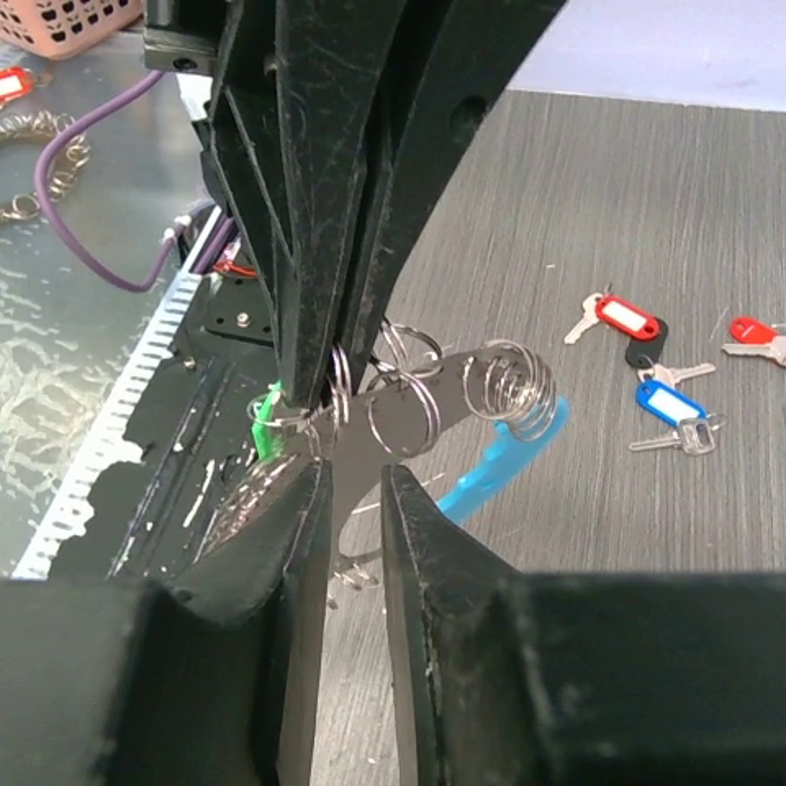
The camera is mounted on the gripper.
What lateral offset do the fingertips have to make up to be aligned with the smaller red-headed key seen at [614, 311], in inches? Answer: 7.3 to the right
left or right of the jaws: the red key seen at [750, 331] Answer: right
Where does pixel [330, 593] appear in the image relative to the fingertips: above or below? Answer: Below
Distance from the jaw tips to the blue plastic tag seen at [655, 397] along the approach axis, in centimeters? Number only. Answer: 19.8
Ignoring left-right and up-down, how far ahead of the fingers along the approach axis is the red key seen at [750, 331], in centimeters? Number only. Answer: 24.7
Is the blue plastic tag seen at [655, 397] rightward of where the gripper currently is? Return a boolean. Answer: True
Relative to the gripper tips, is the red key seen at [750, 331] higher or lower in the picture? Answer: Higher
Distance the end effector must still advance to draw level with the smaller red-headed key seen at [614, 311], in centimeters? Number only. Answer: 27.1
